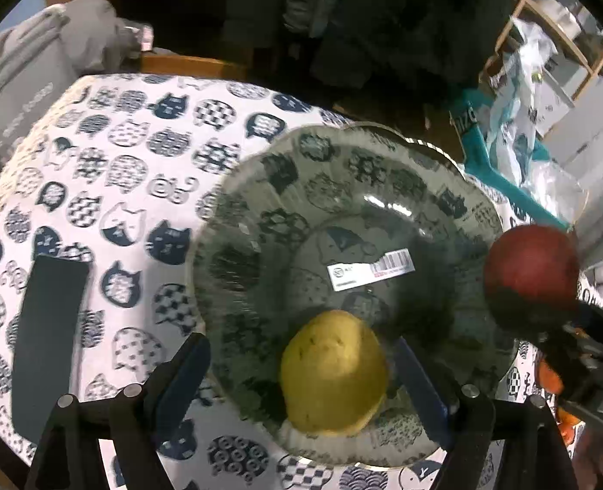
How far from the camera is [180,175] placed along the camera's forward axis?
207mm

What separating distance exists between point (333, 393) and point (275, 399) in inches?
2.37

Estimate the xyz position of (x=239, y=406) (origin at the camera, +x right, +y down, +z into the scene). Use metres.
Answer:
(-0.032, 0.083, 0.115)

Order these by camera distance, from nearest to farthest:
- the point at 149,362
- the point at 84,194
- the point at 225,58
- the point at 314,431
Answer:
the point at 314,431 → the point at 149,362 → the point at 84,194 → the point at 225,58

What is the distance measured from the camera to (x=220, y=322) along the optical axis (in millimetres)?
171

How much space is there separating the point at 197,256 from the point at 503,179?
1.481ft

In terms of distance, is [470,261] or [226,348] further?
[470,261]

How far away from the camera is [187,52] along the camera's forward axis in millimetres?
514

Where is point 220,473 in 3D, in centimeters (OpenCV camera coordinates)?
(-5.5, 15.2, 12.2)

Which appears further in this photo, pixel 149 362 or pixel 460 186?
pixel 460 186

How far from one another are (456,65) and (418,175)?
322 millimetres

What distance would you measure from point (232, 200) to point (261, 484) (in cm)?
21.5

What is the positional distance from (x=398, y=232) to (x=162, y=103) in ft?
0.878

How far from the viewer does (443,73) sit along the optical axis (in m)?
0.362

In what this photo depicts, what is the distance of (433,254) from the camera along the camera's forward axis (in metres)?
0.219

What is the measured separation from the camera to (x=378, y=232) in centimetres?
22.2

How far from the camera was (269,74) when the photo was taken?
54.8cm

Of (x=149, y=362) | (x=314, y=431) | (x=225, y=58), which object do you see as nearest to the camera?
(x=314, y=431)

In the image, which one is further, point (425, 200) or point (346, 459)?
point (425, 200)

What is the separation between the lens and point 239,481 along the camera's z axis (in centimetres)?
12.2

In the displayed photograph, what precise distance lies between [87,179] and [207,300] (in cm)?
17.2

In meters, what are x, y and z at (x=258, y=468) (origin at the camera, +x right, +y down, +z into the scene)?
(-0.029, 0.150, 0.130)

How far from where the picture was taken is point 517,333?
9.8cm
